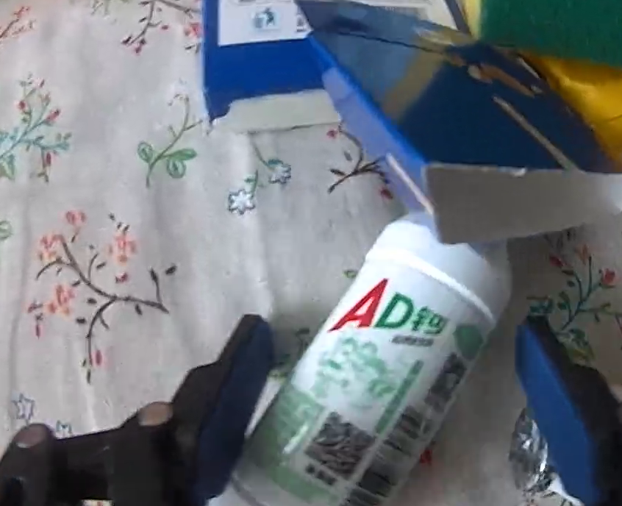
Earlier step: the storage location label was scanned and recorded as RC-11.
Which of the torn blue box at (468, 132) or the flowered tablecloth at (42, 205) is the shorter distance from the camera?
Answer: The torn blue box
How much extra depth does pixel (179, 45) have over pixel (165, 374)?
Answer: 0.034 metres
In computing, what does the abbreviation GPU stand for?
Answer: Graphics processing unit
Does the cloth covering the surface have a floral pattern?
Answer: Yes, it does.
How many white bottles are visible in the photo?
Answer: There is one white bottle visible.
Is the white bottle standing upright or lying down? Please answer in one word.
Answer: Lying
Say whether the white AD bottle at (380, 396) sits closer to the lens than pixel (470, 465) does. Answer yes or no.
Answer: Yes
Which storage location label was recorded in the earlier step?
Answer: The recorded storage location label was RC-11.
